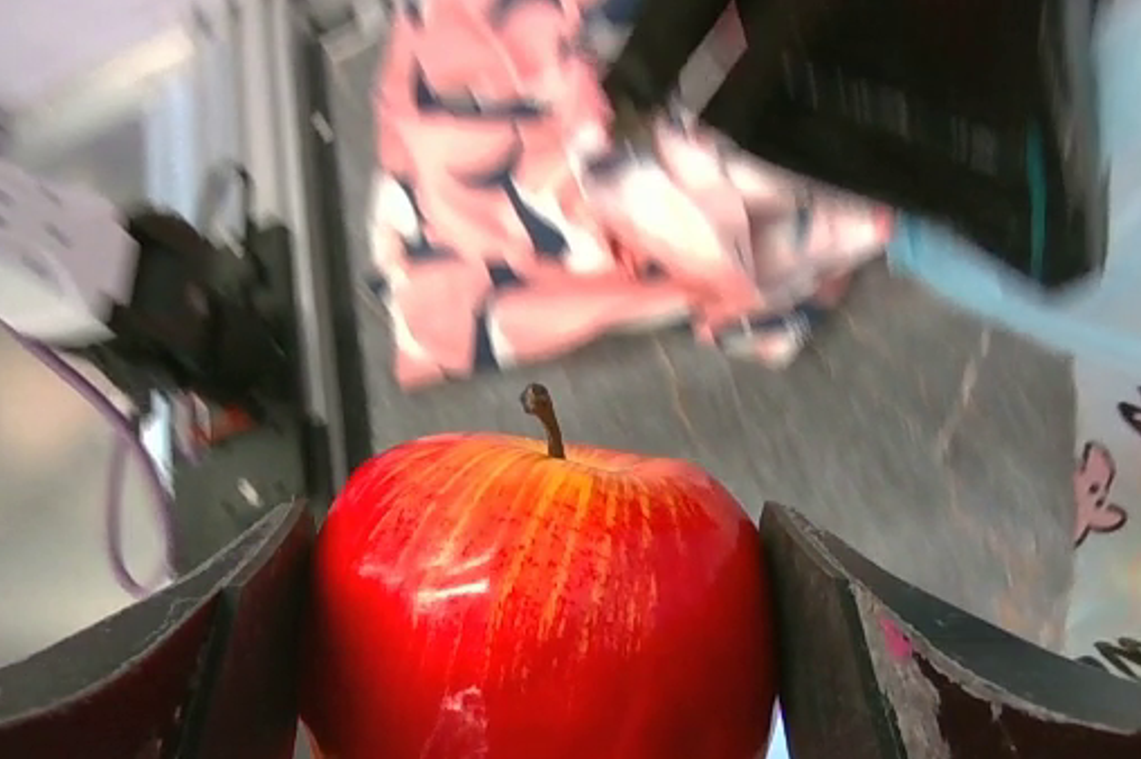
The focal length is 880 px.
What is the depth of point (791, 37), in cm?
13.9
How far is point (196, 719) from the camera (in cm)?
9.1
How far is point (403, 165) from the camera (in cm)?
51.5
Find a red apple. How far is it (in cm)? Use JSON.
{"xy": [544, 686], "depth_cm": 10.3}
